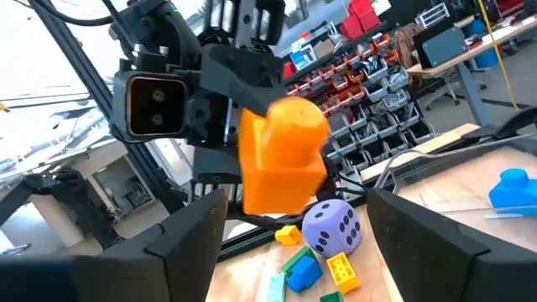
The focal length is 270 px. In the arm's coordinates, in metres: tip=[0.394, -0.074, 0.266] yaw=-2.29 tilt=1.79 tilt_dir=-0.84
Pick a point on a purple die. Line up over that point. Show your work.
Purple die: at (331, 225)
Spot straight below the gripper: below the picture
Offset right in the picture ≈ 0.019 m
Offset up in the picture ≈ 0.345 m
Picture right, in the arm's axes = (cos(yaw), sin(yaw)) = (cos(-2.29), sin(-2.29)) = (-0.659, -0.752)
Picture up, in the arm's axes = (-sin(yaw), cos(yaw)) = (0.752, -0.659)
Move = offset right · picture right + offset up · picture up = 0.019 · (-0.659, -0.752) + 0.345 · (0.752, -0.659) = (0.247, -0.242) m
Target = tip + move = (0.394, -0.074) + (0.247, -0.242) = (0.641, -0.316) m
Length of the move = √(0.247² + (-0.242)²) = 0.346 m
Lined up before the move (within 0.02 m)? 0.346 ≥ 0.02, so no
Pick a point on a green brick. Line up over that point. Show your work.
Green brick: at (304, 252)
Spot straight below the gripper: below the picture
Offset right in the picture ≈ -0.046 m
Offset up in the picture ≈ 0.370 m
Picture right, in the arm's axes = (cos(yaw), sin(yaw)) = (cos(-2.29), sin(-2.29)) = (-0.659, -0.752)
Picture up, in the arm's axes = (-sin(yaw), cos(yaw)) = (0.752, -0.659)
Move = offset right · picture right + offset up · picture up = -0.046 · (-0.659, -0.752) + 0.370 · (0.752, -0.659) = (0.309, -0.209) m
Target = tip + move = (0.394, -0.074) + (0.309, -0.209) = (0.703, -0.283) m
Length of the move = √(0.309² + (-0.209)²) = 0.373 m
Lined up before the move (within 0.02 m)? 0.373 ≥ 0.02, so no
